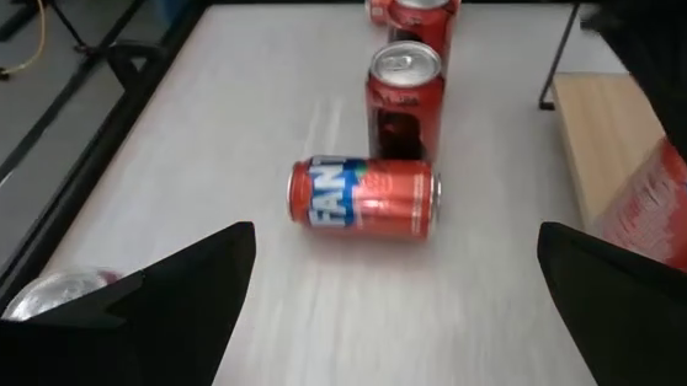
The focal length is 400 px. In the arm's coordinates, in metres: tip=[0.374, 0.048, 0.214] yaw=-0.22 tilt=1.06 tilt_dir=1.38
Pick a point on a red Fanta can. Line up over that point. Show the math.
Red Fanta can: at (363, 199)
Going straight down, the gripper lands: below the picture
Error right in the picture ≈ -0.015 m
Error up in the picture ≈ 0.128 m
Picture right, in the arm's axes = (cos(yaw), sin(yaw)) = (cos(-0.22), sin(-0.22)) = (0.976, -0.218)
Picture up, in the arm's axes = (-sin(yaw), cos(yaw)) = (0.218, 0.976)
Move = error right × picture right + error up × picture up = -0.015 × (0.976, -0.218) + 0.128 × (0.218, 0.976) = (0.013, 0.128) m
Goal = tip + move = (0.374, 0.048) + (0.013, 0.128) = (0.387, 0.176) m
Length of the move = √(0.013² + 0.128²) = 0.129 m
Already lined up (within 0.02 m)? 0.129 ≥ 0.02, so no
